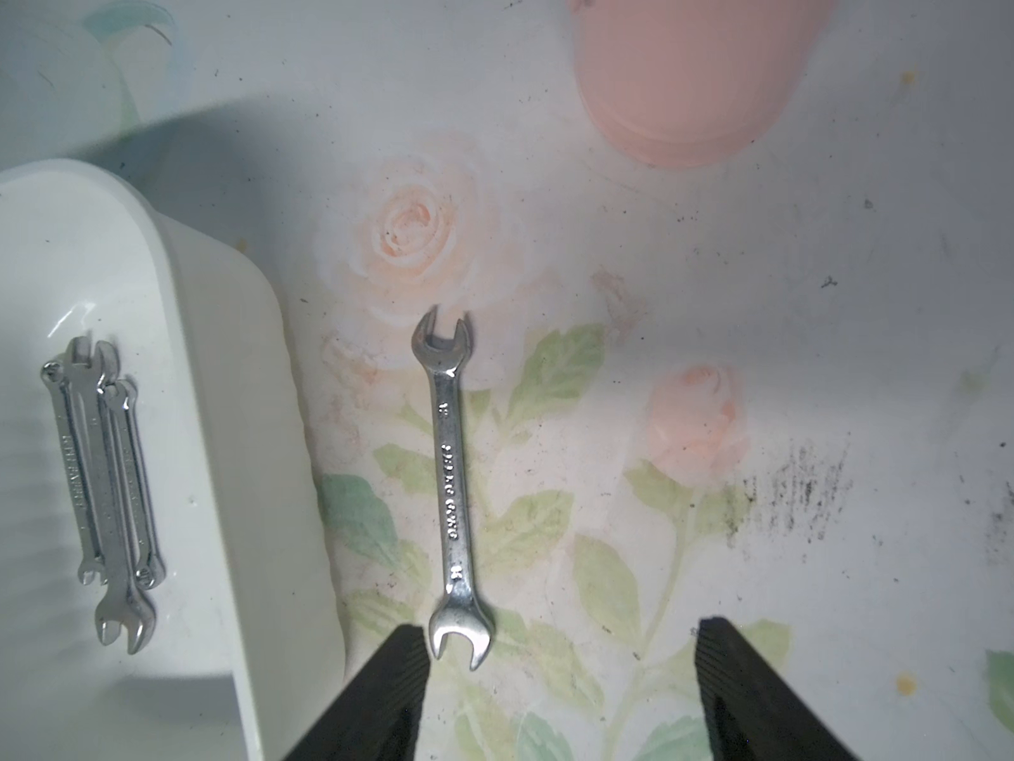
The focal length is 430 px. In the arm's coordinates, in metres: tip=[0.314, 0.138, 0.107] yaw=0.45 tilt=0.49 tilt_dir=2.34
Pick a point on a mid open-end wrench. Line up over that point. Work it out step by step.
Mid open-end wrench: pixel (457, 616)
Going straight down, the gripper lands at: (586, 513)
Gap right in the picture ≈ -0.058 m
Gap up in the picture ≈ -0.046 m
Picture right, in the arm's axes = (cos(yaw), sin(yaw)) = (cos(0.45), sin(0.45)) = (0.900, 0.435)
Picture up, in the arm's axes = (-sin(yaw), cos(yaw)) = (-0.435, 0.900)
Move = gap right · picture right + gap up · picture up = -0.058 · (0.900, 0.435) + (-0.046) · (-0.435, 0.900) = (-0.032, -0.067) m
Goal = tip + move = (0.314, 0.138) + (-0.032, -0.067) = (0.282, 0.071) m
Length of the move = √((-0.032)² + (-0.067)²) = 0.074 m
Lined up already (within 0.02 m)? 0.074 ≥ 0.02, so no
